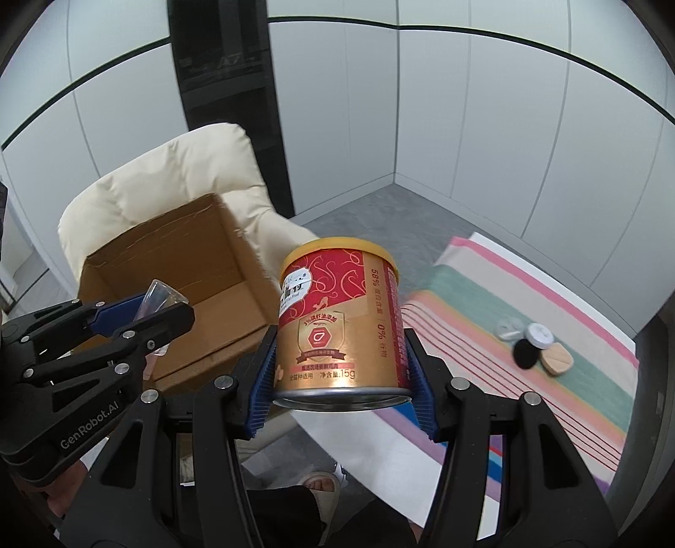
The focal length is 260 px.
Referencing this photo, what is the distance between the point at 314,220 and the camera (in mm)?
1379

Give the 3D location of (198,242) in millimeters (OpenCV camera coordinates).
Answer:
(-249, -41, 416)

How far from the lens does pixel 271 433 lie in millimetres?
336

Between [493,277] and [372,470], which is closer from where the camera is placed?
[372,470]

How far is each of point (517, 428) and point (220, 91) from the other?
1055 mm

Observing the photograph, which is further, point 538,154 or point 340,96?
point 340,96

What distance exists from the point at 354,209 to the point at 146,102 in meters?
1.162

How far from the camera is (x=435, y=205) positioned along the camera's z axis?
142.7cm

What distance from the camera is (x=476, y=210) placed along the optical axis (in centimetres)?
124.1

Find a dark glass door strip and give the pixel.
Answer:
[224, 97]

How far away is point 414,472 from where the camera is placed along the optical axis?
0.776ft

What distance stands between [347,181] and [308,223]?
12.66 inches

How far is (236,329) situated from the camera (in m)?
0.438

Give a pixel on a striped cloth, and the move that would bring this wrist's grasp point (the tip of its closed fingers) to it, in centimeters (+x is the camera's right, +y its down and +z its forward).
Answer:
[527, 304], offset (36.1, 3.7, 26.8)

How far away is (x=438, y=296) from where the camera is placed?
0.426 m

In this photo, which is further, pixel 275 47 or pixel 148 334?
pixel 275 47

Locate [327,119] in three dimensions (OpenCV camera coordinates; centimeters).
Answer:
(-5.2, -67.4, 106.8)

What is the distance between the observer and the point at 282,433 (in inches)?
13.61

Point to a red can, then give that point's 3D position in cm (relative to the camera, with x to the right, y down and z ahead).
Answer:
(340, 316), at (0.1, 1.7, 8.5)

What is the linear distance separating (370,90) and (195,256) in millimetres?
1185
